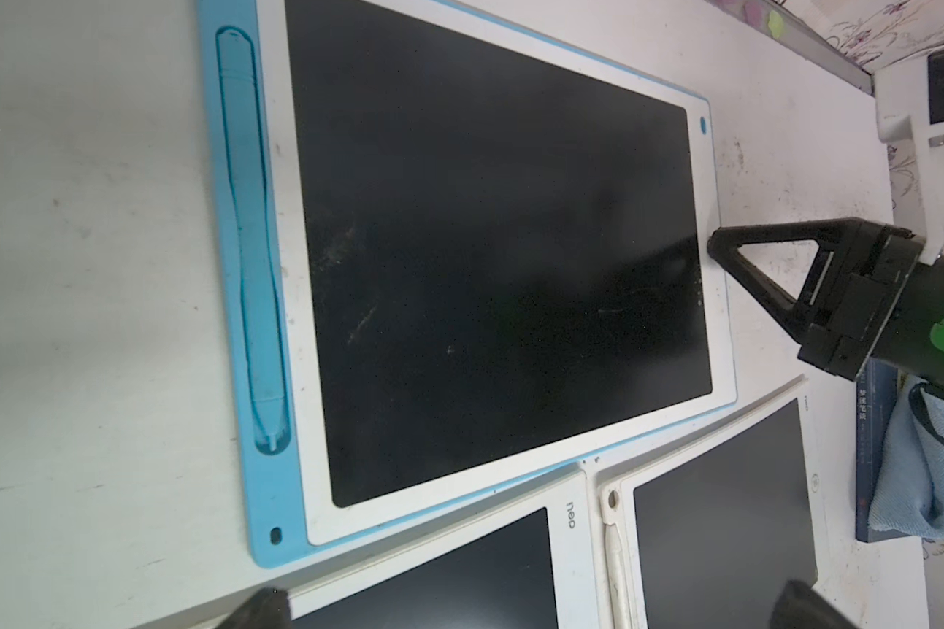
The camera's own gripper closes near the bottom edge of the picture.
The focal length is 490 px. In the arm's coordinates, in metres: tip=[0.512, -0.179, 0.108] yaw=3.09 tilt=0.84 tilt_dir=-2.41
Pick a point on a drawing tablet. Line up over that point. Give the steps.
Drawing tablet: at (494, 241)
Going straight down, the gripper lands at: (359, 506)
Error right in the picture ≈ 0.054 m
Error up in the picture ≈ 0.097 m
Picture right, in the arm's axes = (cos(yaw), sin(yaw)) = (cos(3.09), sin(3.09)) = (-0.999, 0.052)
Picture up, in the arm's axes = (-sin(yaw), cos(yaw)) = (-0.052, -0.999)
Move = error right × picture right + error up × picture up = 0.054 × (-0.999, 0.052) + 0.097 × (-0.052, -0.999) = (-0.059, -0.094) m
Goal = tip + move = (0.512, -0.179) + (-0.059, -0.094) = (0.453, -0.273) m
Distance to move = √((-0.059)² + (-0.094)²) = 0.111 m
Lined up before the move (within 0.02 m)? 0.111 ≥ 0.02, so no
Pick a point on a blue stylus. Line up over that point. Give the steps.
Blue stylus: at (250, 241)
Going straight down, the gripper lands at: (359, 506)
Error right in the picture ≈ -0.037 m
Error up in the picture ≈ 0.082 m
Picture right, in the arm's axes = (cos(yaw), sin(yaw)) = (cos(3.09), sin(3.09)) = (-0.999, 0.052)
Picture up, in the arm's axes = (-sin(yaw), cos(yaw)) = (-0.052, -0.999)
Move = error right × picture right + error up × picture up = -0.037 × (-0.999, 0.052) + 0.082 × (-0.052, -0.999) = (0.033, -0.084) m
Goal = tip + move = (0.512, -0.179) + (0.033, -0.084) = (0.545, -0.263) m
Distance to move = √(0.033² + (-0.084)²) = 0.090 m
Lined up before the move (within 0.02 m)? 0.090 ≥ 0.02, so no
